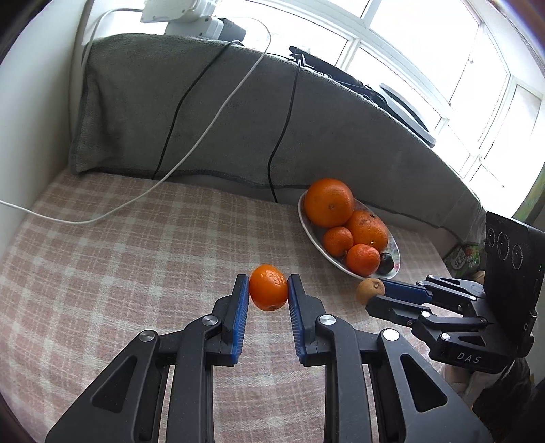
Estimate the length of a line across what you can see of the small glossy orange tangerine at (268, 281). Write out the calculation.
Physical span ≈ 2.8 cm
Opposite edges: (268, 264), (268, 311)
Span in pixels = 311 - 264 = 47 px
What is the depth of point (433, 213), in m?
0.42
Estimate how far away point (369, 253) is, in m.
0.21
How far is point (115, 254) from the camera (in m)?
0.16
